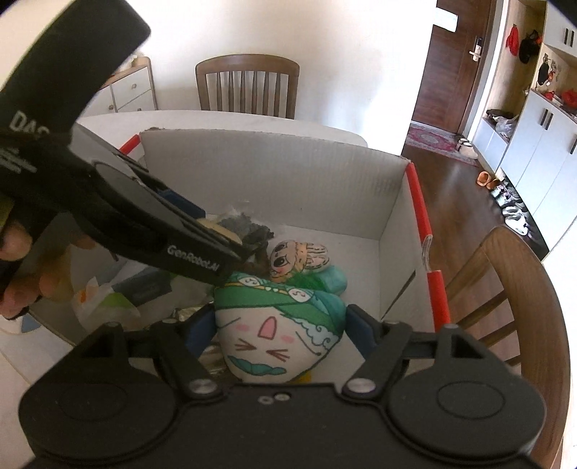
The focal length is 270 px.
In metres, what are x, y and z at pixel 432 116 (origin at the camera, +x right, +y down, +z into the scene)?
(1.594, -1.369, 2.288)

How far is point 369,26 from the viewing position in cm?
76.0

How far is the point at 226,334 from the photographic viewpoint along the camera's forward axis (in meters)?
0.117

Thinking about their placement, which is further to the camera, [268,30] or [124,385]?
[268,30]

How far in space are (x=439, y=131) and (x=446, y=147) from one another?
0.351 metres

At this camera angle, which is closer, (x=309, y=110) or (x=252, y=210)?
(x=252, y=210)

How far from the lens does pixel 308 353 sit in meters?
0.115

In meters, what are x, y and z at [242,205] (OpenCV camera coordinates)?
(-0.043, -0.044, 0.291)

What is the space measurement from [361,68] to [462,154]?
1.838 meters

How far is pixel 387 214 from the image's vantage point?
0.257 meters

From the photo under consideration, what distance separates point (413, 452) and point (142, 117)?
0.698m

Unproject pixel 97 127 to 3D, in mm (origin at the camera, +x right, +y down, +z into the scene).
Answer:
(-474, -304, 519)

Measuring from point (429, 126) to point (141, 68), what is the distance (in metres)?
2.701

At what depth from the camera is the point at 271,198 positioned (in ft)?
0.911

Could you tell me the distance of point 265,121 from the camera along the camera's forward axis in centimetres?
49.1

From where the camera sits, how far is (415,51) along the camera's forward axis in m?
0.787

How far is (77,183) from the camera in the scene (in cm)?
7.2

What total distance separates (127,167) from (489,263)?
468 millimetres

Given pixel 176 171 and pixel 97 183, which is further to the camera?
pixel 176 171

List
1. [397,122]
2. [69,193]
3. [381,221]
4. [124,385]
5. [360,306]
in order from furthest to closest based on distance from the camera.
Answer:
[397,122] → [381,221] → [360,306] → [69,193] → [124,385]

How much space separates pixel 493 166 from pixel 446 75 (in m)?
1.016

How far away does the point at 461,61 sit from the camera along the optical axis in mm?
1723

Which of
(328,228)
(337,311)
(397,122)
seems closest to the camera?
(337,311)
